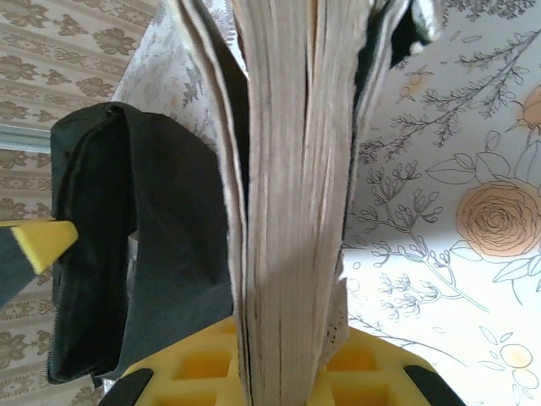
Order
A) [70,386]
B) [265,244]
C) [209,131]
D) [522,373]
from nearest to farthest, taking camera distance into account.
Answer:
[265,244]
[522,373]
[209,131]
[70,386]

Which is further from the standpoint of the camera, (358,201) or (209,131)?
(209,131)

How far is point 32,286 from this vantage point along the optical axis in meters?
0.699

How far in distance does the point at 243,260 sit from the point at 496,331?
0.168m

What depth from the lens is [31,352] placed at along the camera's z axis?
661 millimetres

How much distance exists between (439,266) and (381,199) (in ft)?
0.173

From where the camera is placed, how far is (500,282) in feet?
0.532

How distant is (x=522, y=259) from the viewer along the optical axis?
156 millimetres

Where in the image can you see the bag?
(152, 245)

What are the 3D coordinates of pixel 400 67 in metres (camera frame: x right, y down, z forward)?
(0.079, -0.085, 0.205)

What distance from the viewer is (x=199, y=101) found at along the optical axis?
1.303ft

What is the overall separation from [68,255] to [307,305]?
0.921 ft

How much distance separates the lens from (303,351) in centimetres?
5.7

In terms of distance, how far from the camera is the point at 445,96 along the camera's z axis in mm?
184

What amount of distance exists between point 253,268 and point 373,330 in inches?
7.40

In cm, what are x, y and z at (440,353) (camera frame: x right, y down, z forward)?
(9.3, 8.4, 18.2)

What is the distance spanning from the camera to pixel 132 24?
56.8 centimetres

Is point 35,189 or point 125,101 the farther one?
point 35,189
